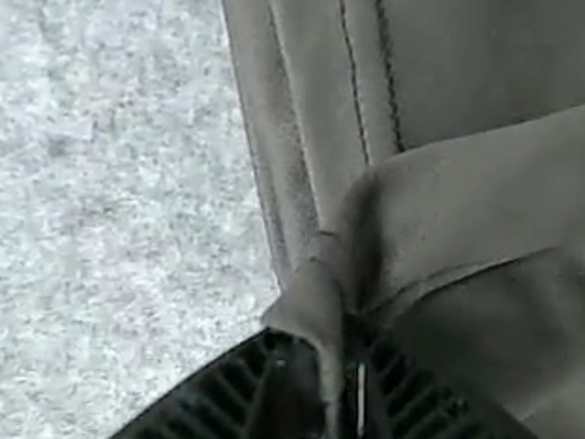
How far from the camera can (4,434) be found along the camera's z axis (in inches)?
7.38

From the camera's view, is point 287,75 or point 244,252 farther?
point 244,252

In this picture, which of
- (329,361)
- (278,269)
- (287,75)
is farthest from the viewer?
(278,269)

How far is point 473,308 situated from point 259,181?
0.045 metres

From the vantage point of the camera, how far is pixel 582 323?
150mm

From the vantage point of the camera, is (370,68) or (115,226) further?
(115,226)

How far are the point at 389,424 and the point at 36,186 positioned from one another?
0.091 m

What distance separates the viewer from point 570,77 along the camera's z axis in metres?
0.140

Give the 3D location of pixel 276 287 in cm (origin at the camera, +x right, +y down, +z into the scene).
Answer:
(-0.3, 1.4, 16.9)

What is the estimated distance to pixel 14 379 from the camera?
0.182 m

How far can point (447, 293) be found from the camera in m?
0.149

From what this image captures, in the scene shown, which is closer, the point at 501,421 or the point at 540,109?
the point at 501,421

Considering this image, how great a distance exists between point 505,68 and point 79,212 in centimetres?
8.4

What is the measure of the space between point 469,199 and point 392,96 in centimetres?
2.2

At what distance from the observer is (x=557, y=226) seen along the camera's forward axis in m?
0.139

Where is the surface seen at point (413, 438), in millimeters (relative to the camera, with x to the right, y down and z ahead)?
(14, 26, 101)

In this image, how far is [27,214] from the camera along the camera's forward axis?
0.548 ft

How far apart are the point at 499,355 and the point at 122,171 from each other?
7.7 centimetres

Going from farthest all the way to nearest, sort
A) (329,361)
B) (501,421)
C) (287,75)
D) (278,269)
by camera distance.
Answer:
1. (278,269)
2. (287,75)
3. (329,361)
4. (501,421)

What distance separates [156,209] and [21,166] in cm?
2.6

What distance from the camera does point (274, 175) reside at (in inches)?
6.03

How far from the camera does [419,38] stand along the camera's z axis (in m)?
0.138

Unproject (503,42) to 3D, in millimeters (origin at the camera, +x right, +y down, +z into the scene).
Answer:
(35, -29, 138)
